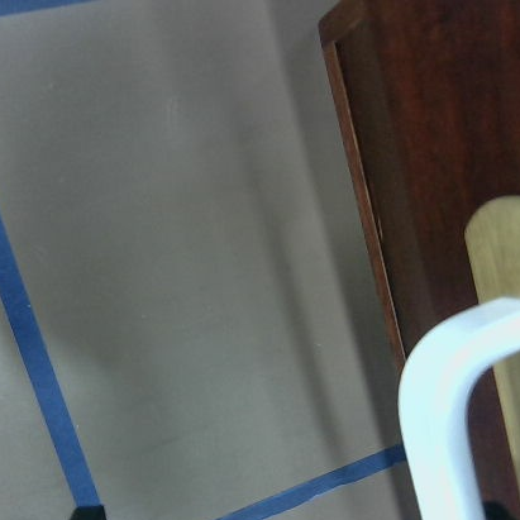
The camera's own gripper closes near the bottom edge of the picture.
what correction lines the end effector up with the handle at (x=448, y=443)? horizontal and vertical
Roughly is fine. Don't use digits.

Four centimetres right; three centimetres up.

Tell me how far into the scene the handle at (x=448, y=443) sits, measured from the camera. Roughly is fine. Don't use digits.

Thirteen centimetres.

